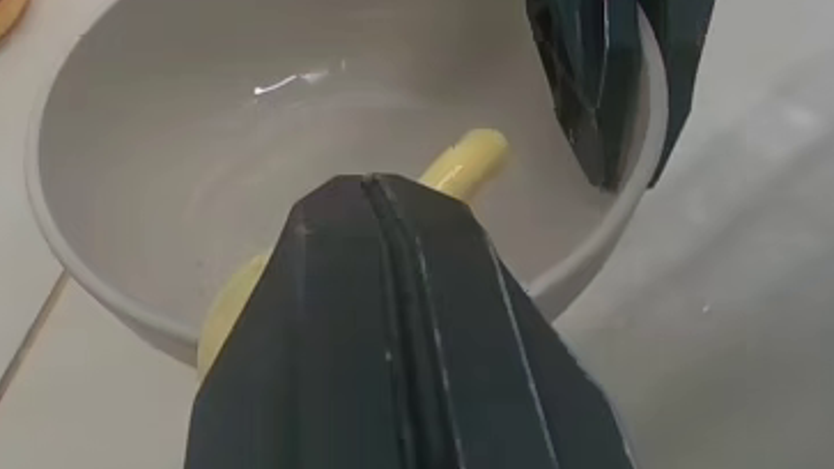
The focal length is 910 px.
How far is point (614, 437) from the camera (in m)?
0.06
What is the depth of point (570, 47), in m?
0.19
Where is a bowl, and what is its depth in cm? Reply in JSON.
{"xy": [322, 42], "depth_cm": 26.0}
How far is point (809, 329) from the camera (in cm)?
29.6
